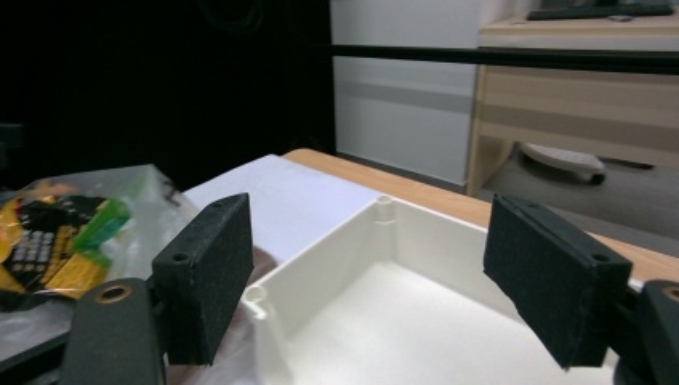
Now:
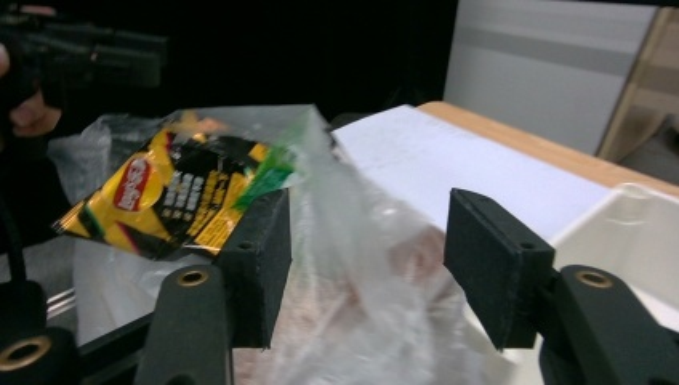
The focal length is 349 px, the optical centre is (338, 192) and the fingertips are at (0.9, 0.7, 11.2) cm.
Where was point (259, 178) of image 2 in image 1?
[100, 226]
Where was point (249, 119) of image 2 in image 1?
[94, 180]
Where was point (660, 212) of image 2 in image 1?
[403, 212]
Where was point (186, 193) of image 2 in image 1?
[37, 247]
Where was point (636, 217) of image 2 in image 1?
[391, 217]
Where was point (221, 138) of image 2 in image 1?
[70, 198]
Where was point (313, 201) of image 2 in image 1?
[139, 240]
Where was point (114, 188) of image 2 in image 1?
out of view
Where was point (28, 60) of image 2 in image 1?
out of view
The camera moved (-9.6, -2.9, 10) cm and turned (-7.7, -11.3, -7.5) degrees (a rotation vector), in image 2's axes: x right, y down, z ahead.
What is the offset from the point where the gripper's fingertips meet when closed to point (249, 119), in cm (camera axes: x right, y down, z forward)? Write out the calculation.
Match in image 1: (94, 180)
Lens distortion: small
Corrected for the turn = (94, 180) rotated by (7.7, 11.3, 7.5) degrees = (188, 111)
Parallax in x = 188 - 249 = -61 px
Pixels from centre = 188 - 338 = -150 px
Depth = (focal length * move right - pixels from centre * move ahead) / parallax = (349 * (-9.6) - (-150) * 10) / (-61) = (-3350.4 - (-1500)) / (-61) = -1850.4 / (-61) = 30.3 cm
Right of the camera = (x - centre x) * depth / focal length = (249 - 338) * 30.3 / 349 = -7.7 cm
Down from the camera = (y - centre y) * depth / focal length = (119 - 192) * 30.3 / 349 = -6.3 cm
Offset = (right, down, depth) - fingertips = (-7.7, -6.3, 30.3) - (0.9, 0.7, 11.2) = (-8.6, -7.0, 19.1) cm
Would the fingertips close on that exact spot? no
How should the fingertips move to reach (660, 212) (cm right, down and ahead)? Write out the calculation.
Match in image 1: (403, 212)
Lens distortion: small
Corrected for the turn = (403, 212) rotated by (7.7, 11.3, 7.5) degrees = (478, 178)
Parallax in x = 478 - 660 = -182 px
Pixels from centre = 478 - 338 = 140 px
Depth = (focal length * move right - pixels from centre * move ahead) / parallax = (349 * (-9.6) - 140 * 10) / (-182) = (-3350.4 - 1400) / (-182) = -4750.4 / (-182) = 26.1 cm
Right of the camera ≈ 24.3 cm
Down from the camera ≈ 1.5 cm
Offset = (right, down, depth) - fingertips = (24.3, 1.5, 26.1) - (0.9, 0.7, 11.2) = (23.4, 0.8, 14.9) cm
Would the fingertips close on that exact spot? no
